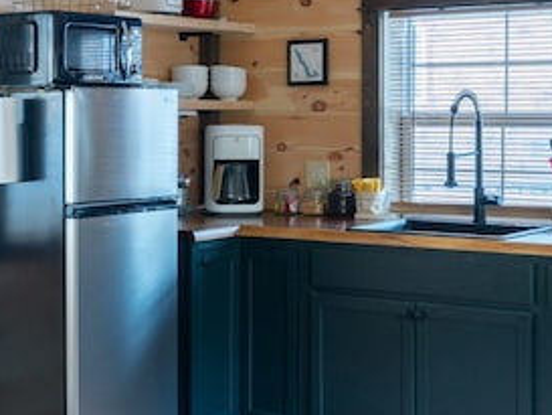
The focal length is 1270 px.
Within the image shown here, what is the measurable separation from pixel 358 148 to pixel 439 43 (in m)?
0.53

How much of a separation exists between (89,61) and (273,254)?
3.34 feet

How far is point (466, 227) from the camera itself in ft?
15.5

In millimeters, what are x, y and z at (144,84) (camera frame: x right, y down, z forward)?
(-461, -432, 4430)

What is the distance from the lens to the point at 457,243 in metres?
4.23

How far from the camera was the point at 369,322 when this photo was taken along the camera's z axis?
4465 millimetres

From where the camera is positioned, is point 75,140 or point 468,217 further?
point 468,217

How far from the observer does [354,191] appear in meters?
5.00

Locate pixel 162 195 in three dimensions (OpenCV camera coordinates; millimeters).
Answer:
(-390, -42, 4361)

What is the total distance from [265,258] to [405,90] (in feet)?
3.06

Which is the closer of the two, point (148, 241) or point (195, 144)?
point (148, 241)

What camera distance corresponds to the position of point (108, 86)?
420cm

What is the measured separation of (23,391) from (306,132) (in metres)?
1.73

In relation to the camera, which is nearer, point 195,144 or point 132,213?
point 132,213

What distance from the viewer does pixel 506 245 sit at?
412 cm

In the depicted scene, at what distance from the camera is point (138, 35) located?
438 centimetres

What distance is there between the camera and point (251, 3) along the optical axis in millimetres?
5433

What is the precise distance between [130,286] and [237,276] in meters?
0.63

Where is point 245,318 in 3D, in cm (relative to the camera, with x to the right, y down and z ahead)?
(-11, 42, 476)

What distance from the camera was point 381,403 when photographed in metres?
4.45

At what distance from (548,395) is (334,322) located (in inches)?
32.1
